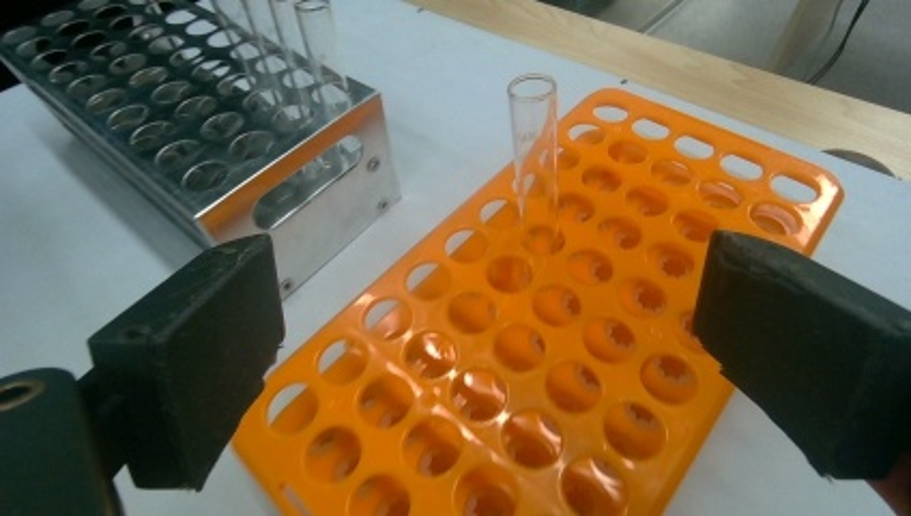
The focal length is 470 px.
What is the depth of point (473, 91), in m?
0.339
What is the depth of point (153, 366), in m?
0.060
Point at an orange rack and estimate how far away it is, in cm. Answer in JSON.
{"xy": [508, 390], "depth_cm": 15.6}
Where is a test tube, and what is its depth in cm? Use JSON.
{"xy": [533, 106], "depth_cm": 14.1}
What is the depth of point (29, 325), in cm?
24.3
